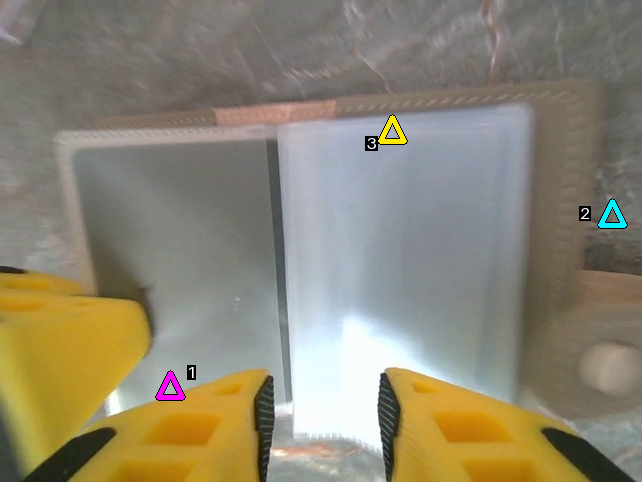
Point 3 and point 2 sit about 53 millimeters from each other.
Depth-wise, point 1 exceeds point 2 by 39 millimeters.
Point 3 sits 98 millimeters from the camera.
